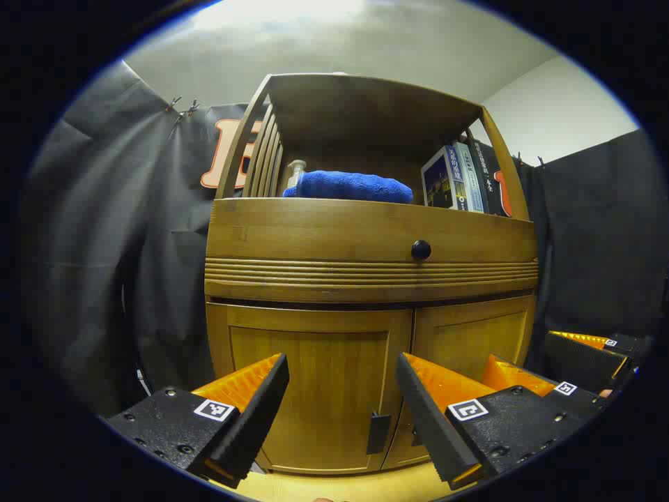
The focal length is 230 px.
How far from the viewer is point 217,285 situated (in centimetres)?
23.6

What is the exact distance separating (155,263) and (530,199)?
57.99 inches

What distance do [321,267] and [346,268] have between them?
29 mm

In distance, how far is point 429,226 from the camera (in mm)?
267

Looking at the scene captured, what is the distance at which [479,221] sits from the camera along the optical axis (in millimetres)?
274

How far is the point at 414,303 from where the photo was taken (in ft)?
0.841

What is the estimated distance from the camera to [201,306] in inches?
21.32

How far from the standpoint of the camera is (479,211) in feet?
1.358

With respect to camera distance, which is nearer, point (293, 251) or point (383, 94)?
point (293, 251)

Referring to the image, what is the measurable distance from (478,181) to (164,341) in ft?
3.152

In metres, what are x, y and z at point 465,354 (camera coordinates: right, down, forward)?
(0.192, 0.174, 0.256)

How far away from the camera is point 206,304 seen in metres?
0.233

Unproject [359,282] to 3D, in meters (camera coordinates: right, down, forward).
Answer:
(0.029, 0.041, 0.250)

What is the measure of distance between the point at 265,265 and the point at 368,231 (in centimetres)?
12.9

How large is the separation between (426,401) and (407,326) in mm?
187

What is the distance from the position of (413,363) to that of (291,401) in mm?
220

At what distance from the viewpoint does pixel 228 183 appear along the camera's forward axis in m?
0.299

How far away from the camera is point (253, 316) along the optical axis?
0.780ft

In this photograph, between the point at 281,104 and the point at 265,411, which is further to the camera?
the point at 281,104

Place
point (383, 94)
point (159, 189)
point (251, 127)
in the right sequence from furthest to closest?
point (159, 189)
point (383, 94)
point (251, 127)

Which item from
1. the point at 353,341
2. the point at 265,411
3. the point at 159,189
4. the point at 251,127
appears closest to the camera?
the point at 265,411

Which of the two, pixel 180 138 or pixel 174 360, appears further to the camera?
pixel 180 138

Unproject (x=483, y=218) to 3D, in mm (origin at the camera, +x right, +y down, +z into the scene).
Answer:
(221, -56, 275)
